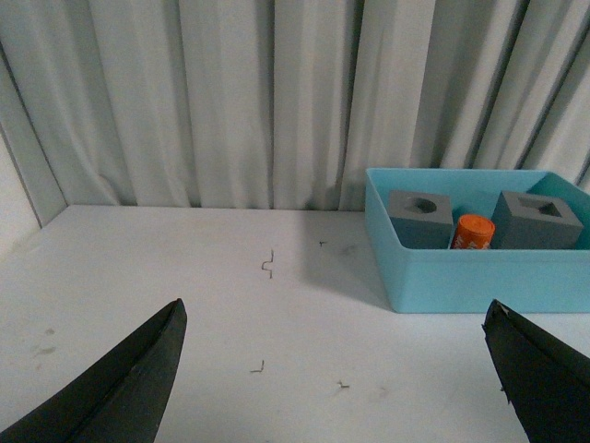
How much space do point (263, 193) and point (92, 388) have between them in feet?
1.987

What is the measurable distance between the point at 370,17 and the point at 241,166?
0.297 metres

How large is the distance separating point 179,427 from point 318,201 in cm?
44.0

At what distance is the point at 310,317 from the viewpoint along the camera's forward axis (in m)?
0.455

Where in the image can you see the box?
(460, 268)

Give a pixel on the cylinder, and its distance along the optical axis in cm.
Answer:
(473, 231), 48.6 cm

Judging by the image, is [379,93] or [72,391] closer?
[72,391]

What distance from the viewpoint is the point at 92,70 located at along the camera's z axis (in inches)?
21.57

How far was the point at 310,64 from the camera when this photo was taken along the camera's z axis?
525mm

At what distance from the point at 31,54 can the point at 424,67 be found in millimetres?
560

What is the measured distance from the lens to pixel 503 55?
0.531 m

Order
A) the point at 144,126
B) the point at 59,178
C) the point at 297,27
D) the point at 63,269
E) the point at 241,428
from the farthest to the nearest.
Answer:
the point at 59,178 > the point at 144,126 > the point at 63,269 > the point at 297,27 > the point at 241,428

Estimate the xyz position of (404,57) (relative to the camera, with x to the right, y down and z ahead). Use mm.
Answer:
(153, -236, 510)

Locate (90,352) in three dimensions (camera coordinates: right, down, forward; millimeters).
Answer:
(-227, 139, 406)

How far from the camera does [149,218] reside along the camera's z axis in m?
0.653

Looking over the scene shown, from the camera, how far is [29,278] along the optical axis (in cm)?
51.3

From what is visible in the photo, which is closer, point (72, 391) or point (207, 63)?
point (72, 391)

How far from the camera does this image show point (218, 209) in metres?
0.683

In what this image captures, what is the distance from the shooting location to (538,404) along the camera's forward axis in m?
0.081
